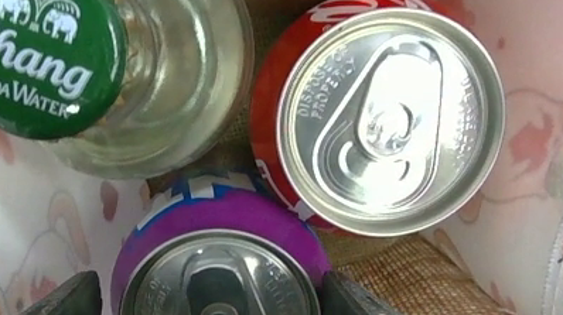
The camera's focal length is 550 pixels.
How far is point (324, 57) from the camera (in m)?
0.121
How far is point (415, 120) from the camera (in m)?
0.124
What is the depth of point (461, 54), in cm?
12.0
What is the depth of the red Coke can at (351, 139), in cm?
12.1
